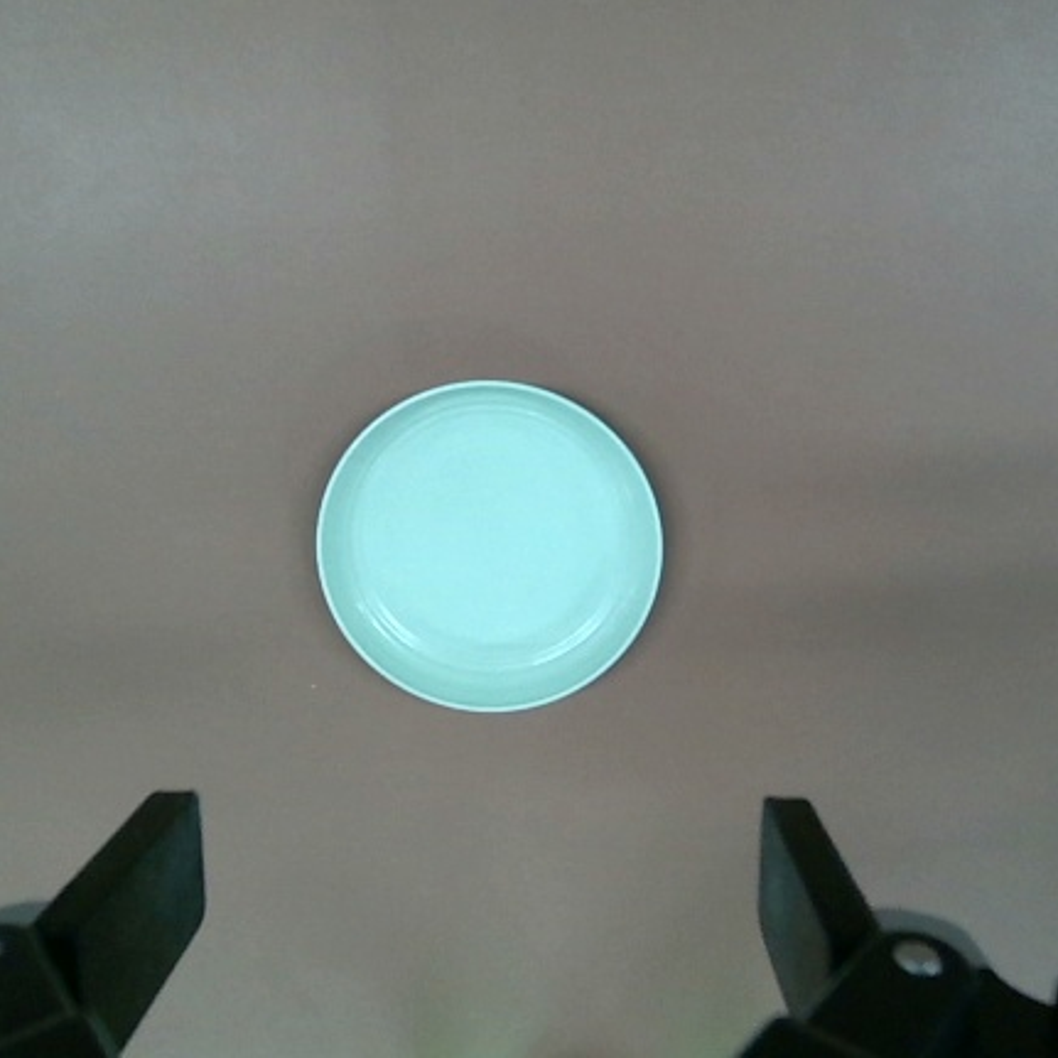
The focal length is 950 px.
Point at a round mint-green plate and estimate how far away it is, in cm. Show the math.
Pixel: (489, 524)
Opposite edges: (317, 546), (661, 546)
Size in pixels = 661 - 317 = 344 px
Actual size ~ 19.9 cm
Distance = focal length * actual size / size in pixels = 950 * 19.9 / 344 = 55.0 cm
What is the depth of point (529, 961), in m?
0.636
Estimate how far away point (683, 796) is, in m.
0.608
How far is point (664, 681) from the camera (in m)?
0.590
